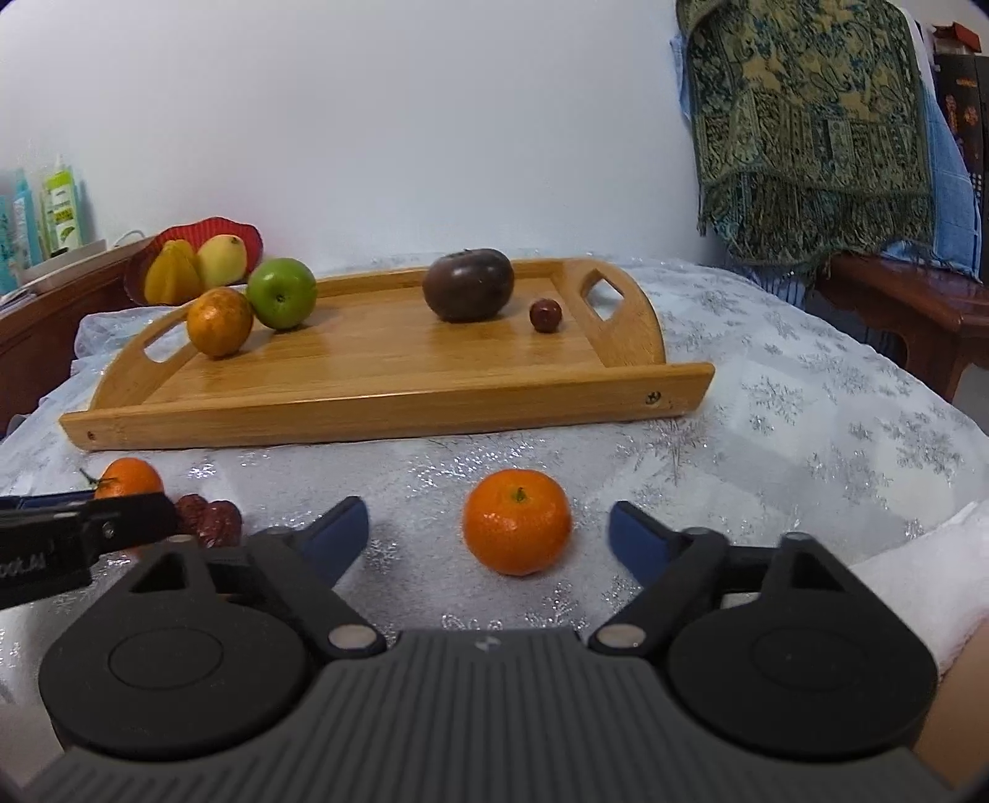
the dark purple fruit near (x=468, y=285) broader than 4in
No.
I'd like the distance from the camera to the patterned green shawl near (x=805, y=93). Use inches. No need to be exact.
20in.
